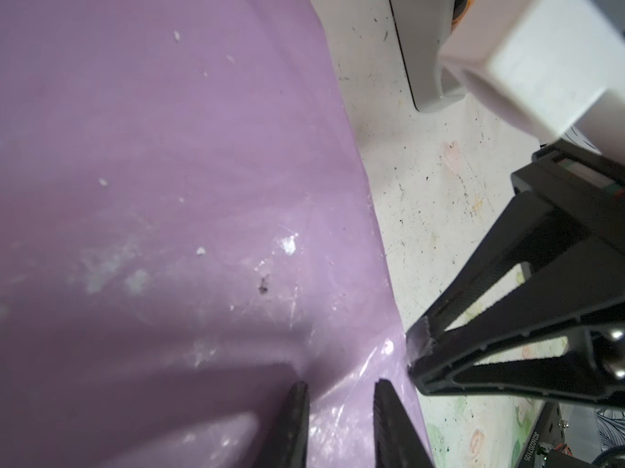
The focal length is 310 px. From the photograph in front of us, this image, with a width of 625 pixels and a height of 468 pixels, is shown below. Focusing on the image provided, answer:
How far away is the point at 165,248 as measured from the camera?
0.241 ft

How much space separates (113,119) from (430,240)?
0.827 feet

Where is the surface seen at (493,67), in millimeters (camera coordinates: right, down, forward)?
(40, -34, 64)

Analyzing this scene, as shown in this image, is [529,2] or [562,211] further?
[562,211]

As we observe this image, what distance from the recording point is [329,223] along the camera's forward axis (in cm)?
10.3

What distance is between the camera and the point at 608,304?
0.260 feet

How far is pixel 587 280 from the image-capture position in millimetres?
85

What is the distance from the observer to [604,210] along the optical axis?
92mm

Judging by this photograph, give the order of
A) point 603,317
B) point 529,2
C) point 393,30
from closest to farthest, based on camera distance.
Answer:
point 529,2
point 603,317
point 393,30

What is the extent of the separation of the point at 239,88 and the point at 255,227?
1.37 inches

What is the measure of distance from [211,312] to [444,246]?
253 mm

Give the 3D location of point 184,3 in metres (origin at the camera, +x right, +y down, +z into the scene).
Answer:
(-0.030, -0.051, 0.076)

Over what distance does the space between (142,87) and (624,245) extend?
0.131 meters

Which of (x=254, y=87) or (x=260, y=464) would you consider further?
(x=254, y=87)

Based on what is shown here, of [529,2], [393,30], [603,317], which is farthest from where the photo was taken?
[393,30]

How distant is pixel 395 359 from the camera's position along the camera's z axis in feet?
0.383

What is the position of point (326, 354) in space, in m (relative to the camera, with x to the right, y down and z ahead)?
(0.005, 0.037, 0.104)

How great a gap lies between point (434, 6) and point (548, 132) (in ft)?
0.711

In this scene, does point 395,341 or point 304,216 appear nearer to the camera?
point 304,216

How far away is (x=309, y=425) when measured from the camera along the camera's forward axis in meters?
0.100

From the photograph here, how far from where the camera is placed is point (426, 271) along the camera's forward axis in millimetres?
265

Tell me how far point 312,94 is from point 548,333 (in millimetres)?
105

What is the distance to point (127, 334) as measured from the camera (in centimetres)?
7.1
